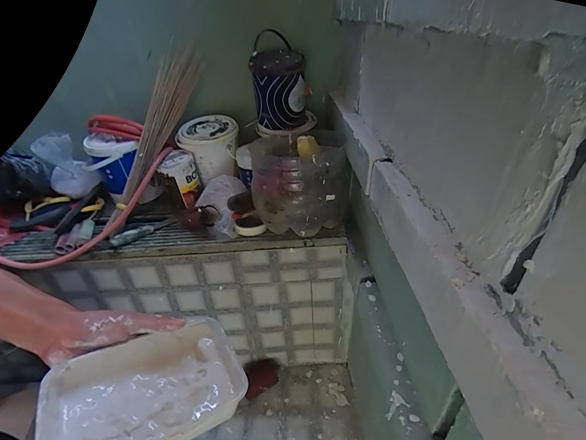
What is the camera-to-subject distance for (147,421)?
0.960ft

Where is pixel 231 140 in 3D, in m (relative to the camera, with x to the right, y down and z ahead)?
(-0.178, -0.231, 0.917)

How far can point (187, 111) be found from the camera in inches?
40.45

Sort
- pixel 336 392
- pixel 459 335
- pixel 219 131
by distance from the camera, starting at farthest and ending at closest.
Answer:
pixel 336 392, pixel 219 131, pixel 459 335

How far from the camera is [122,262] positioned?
81.4cm

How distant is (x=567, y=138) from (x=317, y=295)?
766mm

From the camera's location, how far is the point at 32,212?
902 mm

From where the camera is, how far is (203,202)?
33.06 inches

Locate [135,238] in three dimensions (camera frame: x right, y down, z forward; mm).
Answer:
(-407, 47, 817)

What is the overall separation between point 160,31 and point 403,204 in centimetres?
85.6

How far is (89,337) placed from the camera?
1.043ft

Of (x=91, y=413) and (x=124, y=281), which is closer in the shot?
(x=91, y=413)

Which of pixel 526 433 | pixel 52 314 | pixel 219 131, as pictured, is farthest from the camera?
pixel 219 131

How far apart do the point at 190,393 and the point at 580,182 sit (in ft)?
1.198

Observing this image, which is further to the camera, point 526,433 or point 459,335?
point 459,335

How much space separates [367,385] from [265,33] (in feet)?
3.367

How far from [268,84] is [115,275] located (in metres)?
0.634

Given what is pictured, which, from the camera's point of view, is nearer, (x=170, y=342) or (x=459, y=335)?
(x=459, y=335)

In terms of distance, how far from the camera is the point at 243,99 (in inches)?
35.85

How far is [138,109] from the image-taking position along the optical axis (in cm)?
89.9

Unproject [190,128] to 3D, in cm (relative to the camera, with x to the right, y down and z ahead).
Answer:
(-29.9, -26.7, 92.2)

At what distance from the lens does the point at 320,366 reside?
1.052m

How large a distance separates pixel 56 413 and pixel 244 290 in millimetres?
594
